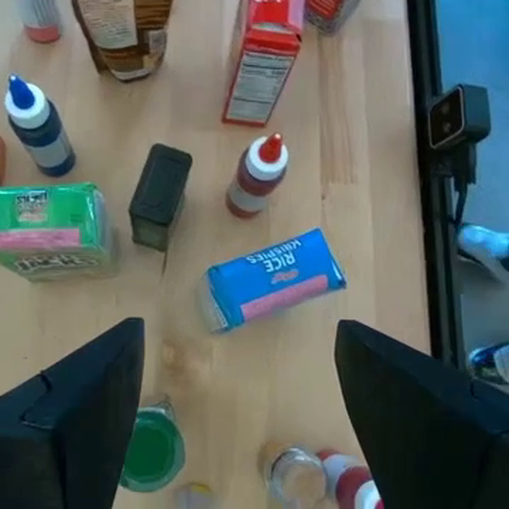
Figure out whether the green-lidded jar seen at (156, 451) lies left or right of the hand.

Left.

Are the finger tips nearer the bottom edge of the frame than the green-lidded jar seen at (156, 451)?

No.

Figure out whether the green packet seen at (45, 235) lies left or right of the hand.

Left.

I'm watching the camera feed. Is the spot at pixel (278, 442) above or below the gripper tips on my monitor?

Below.

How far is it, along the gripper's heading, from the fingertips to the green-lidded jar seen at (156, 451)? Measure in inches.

4.2 inches.

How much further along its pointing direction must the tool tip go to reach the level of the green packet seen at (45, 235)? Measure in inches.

6.1 inches.

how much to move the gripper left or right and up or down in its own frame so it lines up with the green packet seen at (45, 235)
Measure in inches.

Left: 3.8 inches; down: 0.8 inches.

